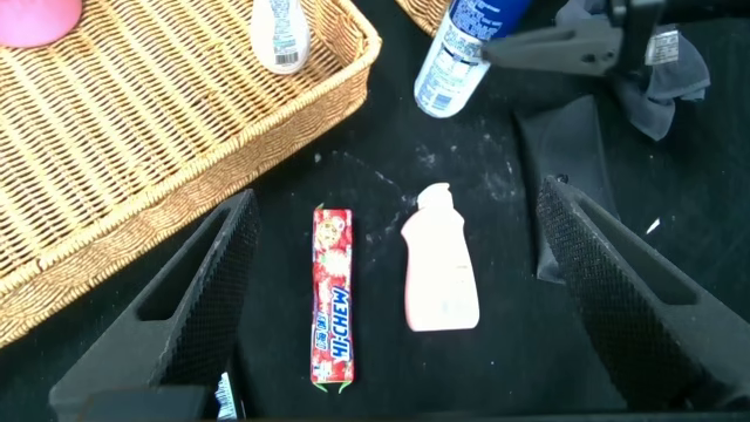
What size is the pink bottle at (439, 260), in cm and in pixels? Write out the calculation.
Physical span ≈ 11.5 cm
Opposite edges: (435, 183), (443, 329)
Apparent span = √((443 − 435)² + (329 − 183)²) = 146 px
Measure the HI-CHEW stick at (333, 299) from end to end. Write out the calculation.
Physical span ≈ 12.6 cm
Opposite edges: (333, 209), (333, 382)
Apparent span = 382 − 209 = 173 px
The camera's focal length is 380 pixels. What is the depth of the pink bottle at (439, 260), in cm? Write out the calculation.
Distance from the camera = focal length × physical span / apparent span = 380 × 11.5 / 146 = 29.9 cm
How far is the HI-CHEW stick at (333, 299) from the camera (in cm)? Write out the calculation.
Distance from the camera = focal length × physical span / apparent span = 380 × 12.6 / 173 = 27.7 cm
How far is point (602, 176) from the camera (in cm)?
32.2
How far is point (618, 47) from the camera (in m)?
0.211
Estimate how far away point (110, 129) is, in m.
0.302
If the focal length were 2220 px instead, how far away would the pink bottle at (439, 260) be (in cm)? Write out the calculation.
Distance from the camera = focal length × physical span / apparent span = 2220 × 11.5 / 146 = 174.9 cm
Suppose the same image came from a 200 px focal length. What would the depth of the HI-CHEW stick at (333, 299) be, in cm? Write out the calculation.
Distance from the camera = focal length × physical span / apparent span = 200 × 12.6 / 173 = 14.6 cm
